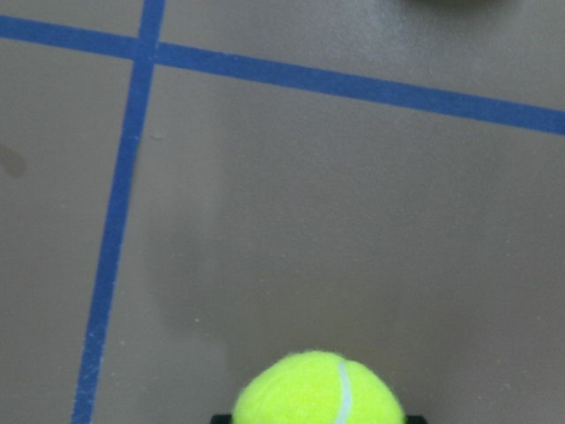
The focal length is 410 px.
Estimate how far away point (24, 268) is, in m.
0.20
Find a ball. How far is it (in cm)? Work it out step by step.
Position in the image: (311, 388)
Opposite edges: (246, 387), (387, 387)
Size in pixels = 387 − 246 = 141 px
Real size ≈ 5.1 cm
Depth = focal length × real size ÷ size in pixels = 410 × 5.1 ÷ 141 = 14.8 cm
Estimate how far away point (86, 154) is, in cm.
19.2
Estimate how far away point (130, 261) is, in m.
0.19
